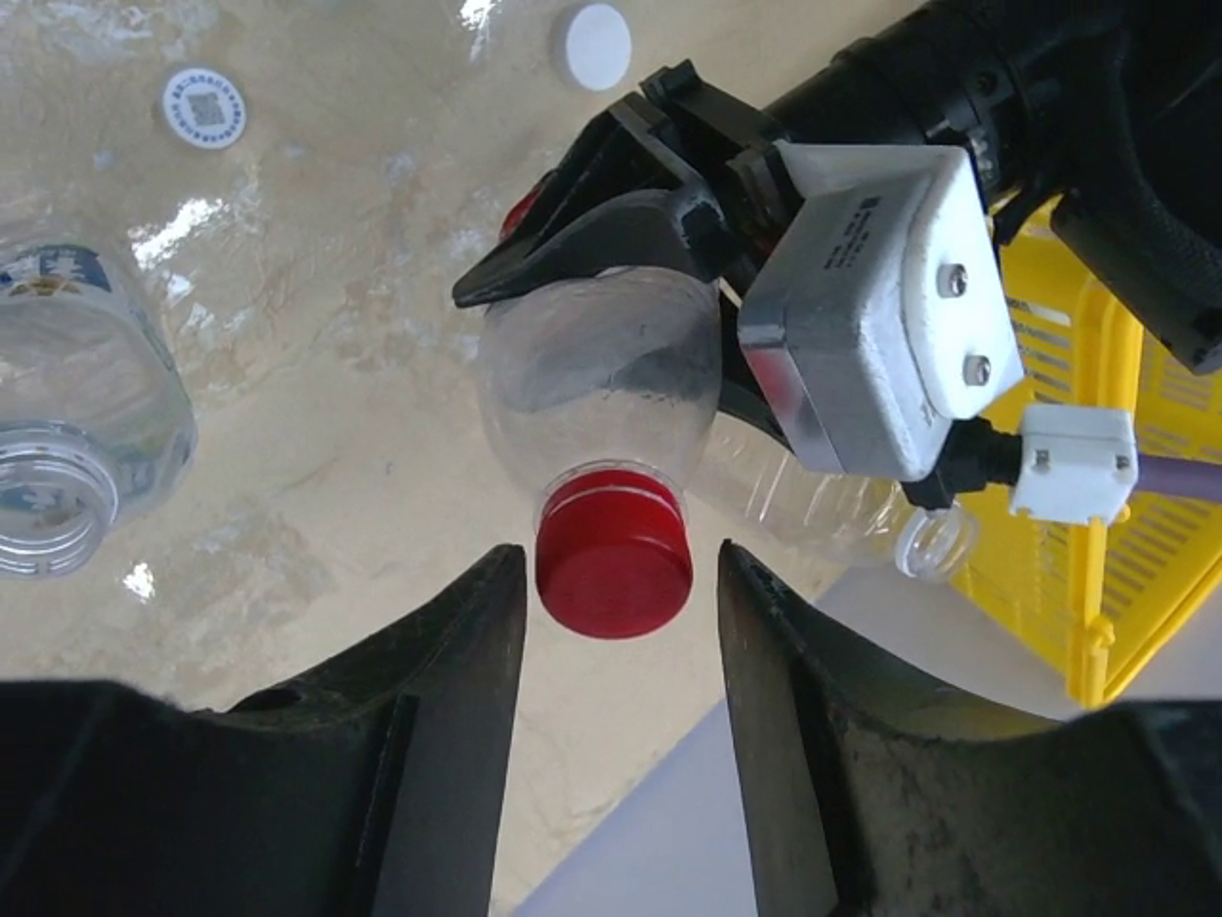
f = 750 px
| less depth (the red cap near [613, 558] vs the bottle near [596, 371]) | red cap |
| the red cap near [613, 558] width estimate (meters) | 0.03 |
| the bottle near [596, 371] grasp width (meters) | 0.05 |
